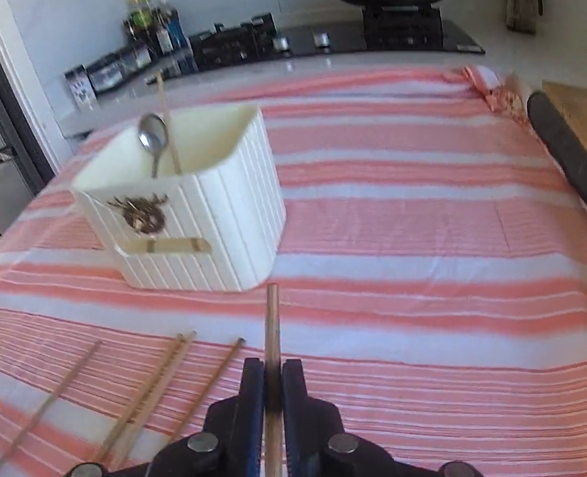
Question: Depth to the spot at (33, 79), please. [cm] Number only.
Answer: 70.3

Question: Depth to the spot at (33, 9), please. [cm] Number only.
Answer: 65.2

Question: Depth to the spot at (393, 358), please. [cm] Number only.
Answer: 25.4

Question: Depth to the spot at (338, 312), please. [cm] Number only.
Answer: 29.3

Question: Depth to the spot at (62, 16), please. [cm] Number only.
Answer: 75.3

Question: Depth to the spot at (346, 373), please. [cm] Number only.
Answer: 25.2

